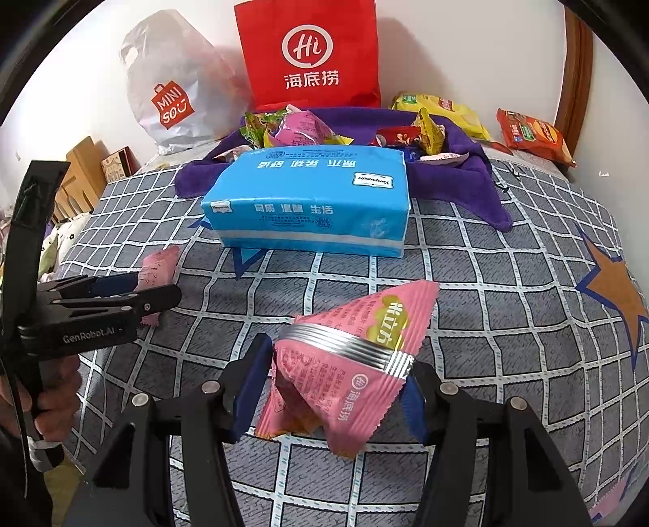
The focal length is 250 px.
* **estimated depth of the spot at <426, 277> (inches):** 7.0
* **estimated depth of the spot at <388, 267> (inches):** 7.3
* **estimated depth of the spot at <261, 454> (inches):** 4.4
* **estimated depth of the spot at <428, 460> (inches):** 4.1
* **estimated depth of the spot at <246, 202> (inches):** 6.5
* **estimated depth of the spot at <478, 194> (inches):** 8.1
